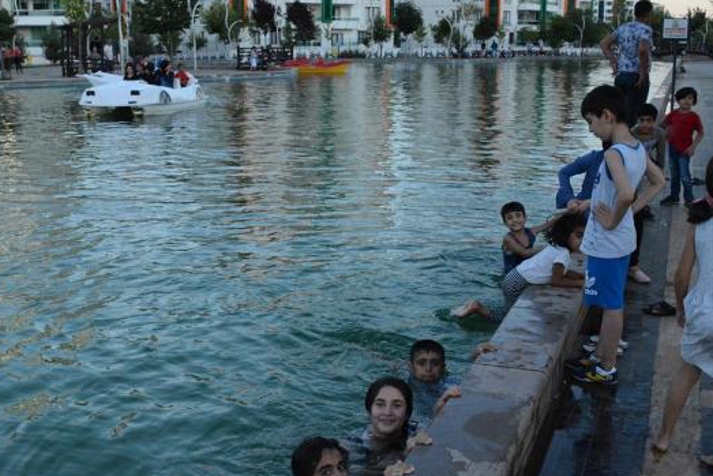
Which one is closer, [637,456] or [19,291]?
[637,456]

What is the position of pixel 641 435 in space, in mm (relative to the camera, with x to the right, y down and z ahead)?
(1484, 1033, 5124)

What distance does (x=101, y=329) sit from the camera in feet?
26.2

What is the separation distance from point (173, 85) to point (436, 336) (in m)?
22.9

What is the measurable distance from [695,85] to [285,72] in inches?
994

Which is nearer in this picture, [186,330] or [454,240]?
[186,330]

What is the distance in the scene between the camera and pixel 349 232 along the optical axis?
11714 millimetres

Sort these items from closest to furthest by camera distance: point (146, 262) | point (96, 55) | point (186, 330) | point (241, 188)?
point (186, 330)
point (146, 262)
point (241, 188)
point (96, 55)

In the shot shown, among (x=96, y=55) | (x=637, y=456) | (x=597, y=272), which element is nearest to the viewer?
(x=637, y=456)

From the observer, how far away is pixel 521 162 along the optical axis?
58.6ft

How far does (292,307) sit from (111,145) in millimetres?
13692

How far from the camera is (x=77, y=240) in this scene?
1118cm

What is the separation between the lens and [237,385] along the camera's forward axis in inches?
271

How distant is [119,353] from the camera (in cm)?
743

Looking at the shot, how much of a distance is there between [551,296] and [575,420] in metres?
1.61

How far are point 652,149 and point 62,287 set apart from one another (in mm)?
6114

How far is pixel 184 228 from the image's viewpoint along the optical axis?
11928 mm

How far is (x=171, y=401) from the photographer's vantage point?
6592mm

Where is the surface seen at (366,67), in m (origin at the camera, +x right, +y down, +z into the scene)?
(0.68, -12.62, 71.48)

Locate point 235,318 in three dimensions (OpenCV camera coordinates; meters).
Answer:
(-1.05, 0.70, 8.30)

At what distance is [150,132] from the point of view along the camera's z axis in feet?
78.7

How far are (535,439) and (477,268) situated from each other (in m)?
5.12

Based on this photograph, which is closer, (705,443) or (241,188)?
(705,443)
